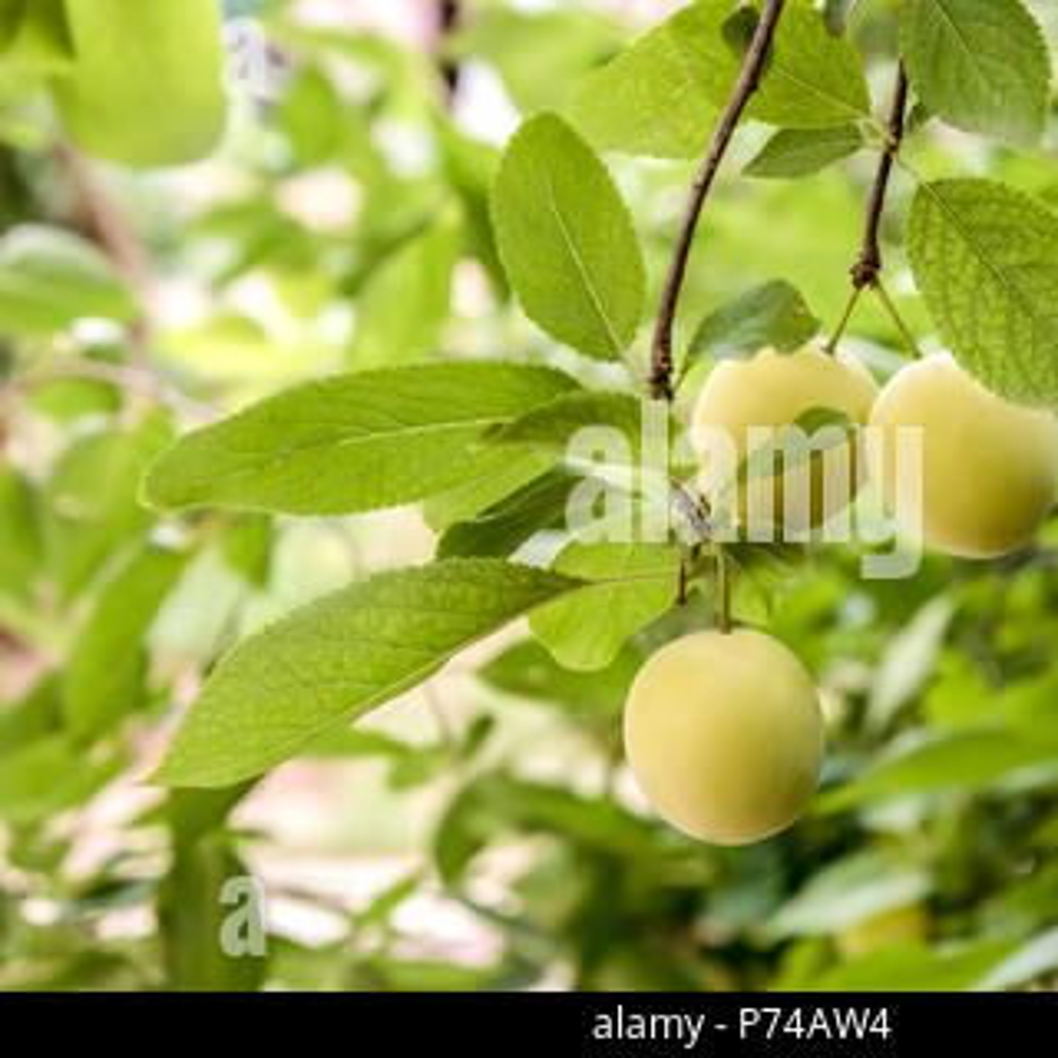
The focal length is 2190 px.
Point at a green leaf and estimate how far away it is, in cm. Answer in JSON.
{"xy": [355, 441], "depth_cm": 33.4}
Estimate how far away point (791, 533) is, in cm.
34.5
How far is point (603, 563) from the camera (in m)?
0.339
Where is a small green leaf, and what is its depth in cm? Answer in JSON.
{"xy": [342, 662], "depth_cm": 31.4}
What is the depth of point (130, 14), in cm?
44.0
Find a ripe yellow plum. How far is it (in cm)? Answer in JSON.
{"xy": [725, 735], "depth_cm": 32.6}
